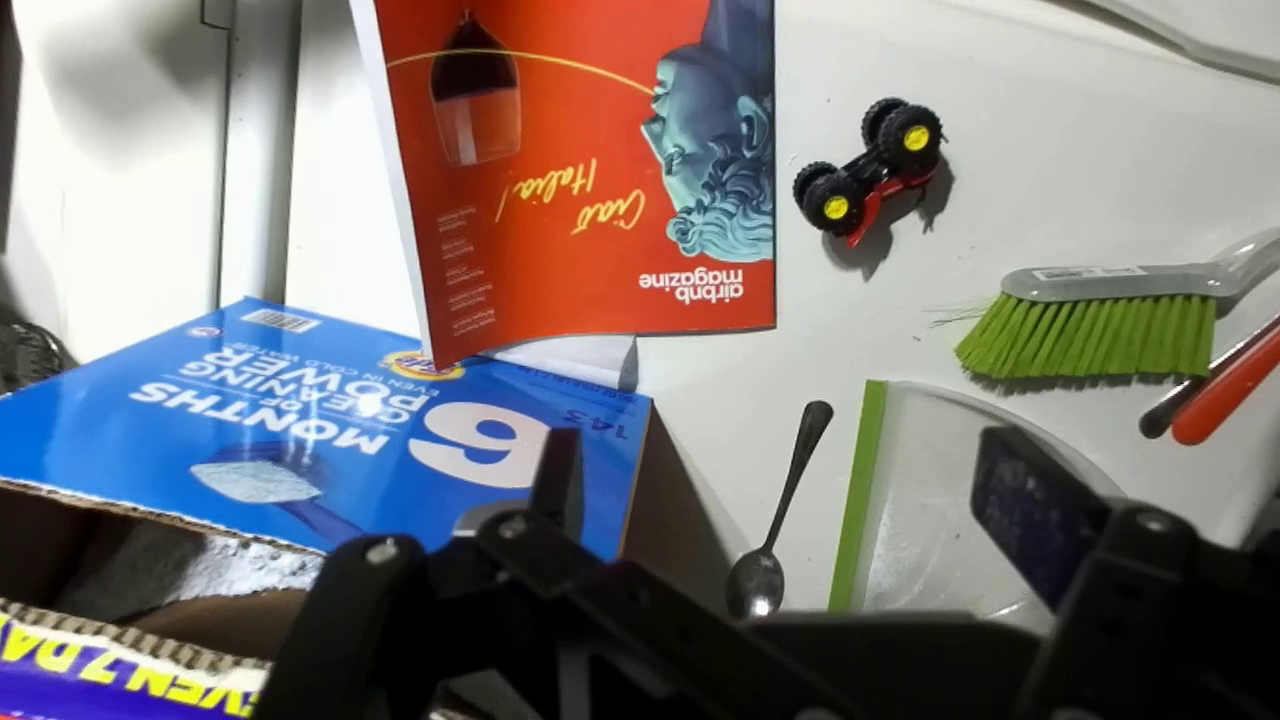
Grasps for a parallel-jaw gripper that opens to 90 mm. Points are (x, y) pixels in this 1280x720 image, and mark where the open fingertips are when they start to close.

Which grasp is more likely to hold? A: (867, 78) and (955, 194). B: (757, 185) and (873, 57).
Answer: A

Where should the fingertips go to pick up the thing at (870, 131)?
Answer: [[813, 232], [918, 98]]

